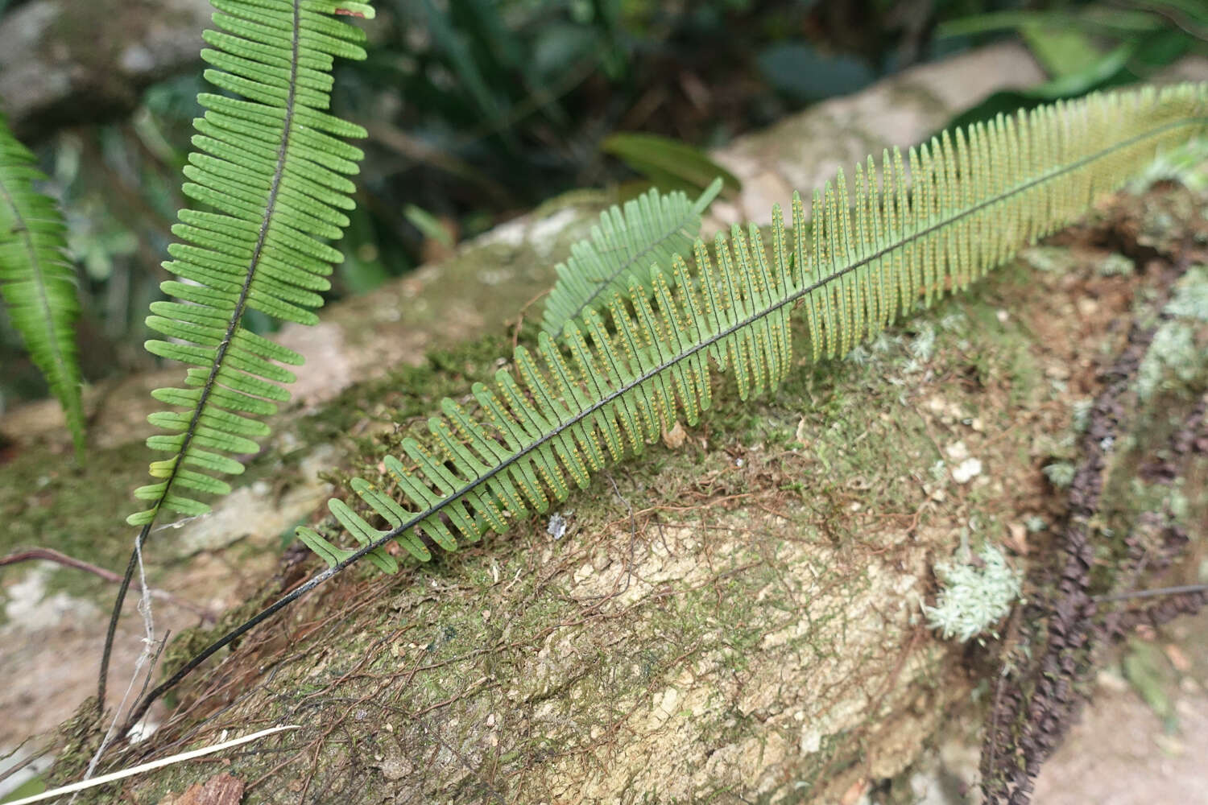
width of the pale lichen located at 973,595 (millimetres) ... 23
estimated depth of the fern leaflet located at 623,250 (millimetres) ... 186
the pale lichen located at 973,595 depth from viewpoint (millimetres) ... 182
